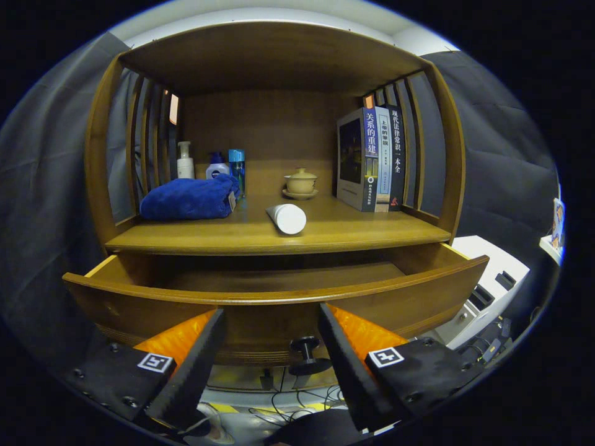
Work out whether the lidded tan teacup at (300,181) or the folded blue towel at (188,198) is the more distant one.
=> the lidded tan teacup
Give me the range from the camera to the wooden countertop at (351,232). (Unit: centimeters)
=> 26.6 centimeters
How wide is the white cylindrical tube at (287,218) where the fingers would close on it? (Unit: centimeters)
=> 4.1 centimeters
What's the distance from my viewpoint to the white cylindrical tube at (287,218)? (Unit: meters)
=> 0.247 meters
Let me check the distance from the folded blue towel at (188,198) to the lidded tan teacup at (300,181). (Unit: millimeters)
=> 265 millimeters
